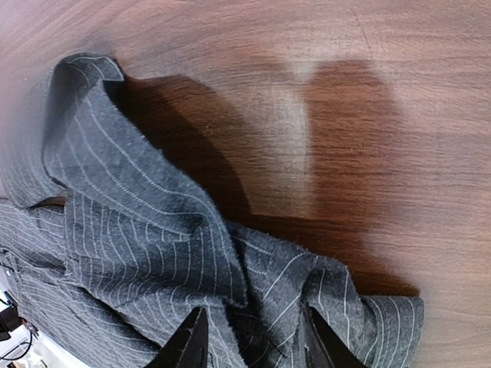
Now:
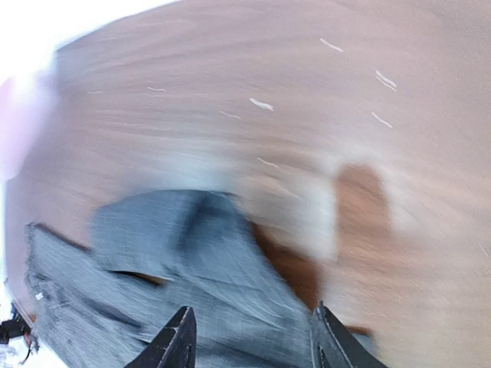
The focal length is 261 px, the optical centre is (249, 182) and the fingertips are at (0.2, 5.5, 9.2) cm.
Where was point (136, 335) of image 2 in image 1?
[67, 279]
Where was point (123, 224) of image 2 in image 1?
[5, 139]
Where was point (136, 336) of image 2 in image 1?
[66, 279]
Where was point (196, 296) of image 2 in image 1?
[88, 207]
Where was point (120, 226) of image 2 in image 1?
[5, 143]
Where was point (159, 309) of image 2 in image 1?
[69, 237]
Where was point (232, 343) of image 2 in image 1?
[143, 265]
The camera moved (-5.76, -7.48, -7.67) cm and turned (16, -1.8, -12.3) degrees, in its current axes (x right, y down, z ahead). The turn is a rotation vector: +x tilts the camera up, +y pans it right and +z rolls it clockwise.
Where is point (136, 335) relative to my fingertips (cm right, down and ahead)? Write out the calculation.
Same point in image 1: (67, 279)
Lens distortion: too large to triangulate
Estimated depth ≈ 25.1 cm
Right of the camera ≈ -13.4 cm
Down from the camera ≈ 18.1 cm
From the fingertips = (right, down, depth) − fingertips = (-13.4, 18.1, 25.1) − (0.2, 5.5, 9.2) = (-13.6, 12.6, 15.9) cm
Between the fingers? no
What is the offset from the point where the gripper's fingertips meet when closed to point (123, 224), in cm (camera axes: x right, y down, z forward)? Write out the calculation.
Same point in image 1: (5, 139)
Lens distortion: too large to triangulate
Estimated depth ≈ 24.0 cm
Right of the camera ≈ -12.7 cm
Down from the camera ≈ 4.2 cm
From the fingertips = (right, down, depth) − fingertips = (-12.7, 4.2, 24.0) − (0.2, 5.5, 9.2) = (-12.9, -1.3, 14.8) cm
Between the fingers? no
